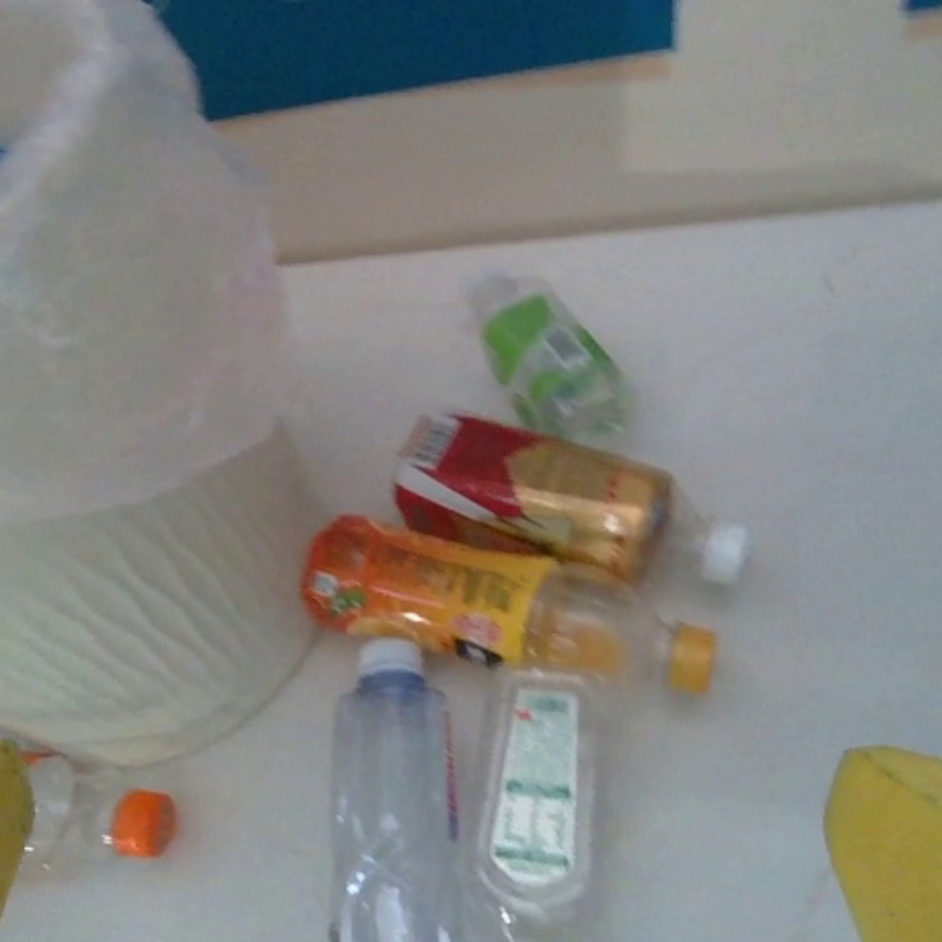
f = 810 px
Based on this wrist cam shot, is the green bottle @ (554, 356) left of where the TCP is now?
nope
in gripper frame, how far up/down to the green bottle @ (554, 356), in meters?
down by 0.066 m
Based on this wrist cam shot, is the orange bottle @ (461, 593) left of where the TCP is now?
nope
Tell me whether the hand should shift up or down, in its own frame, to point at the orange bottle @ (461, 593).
down
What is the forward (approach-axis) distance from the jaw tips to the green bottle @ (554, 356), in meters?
around 0.382 m
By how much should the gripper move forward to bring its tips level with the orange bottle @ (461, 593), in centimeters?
around 25.8 cm
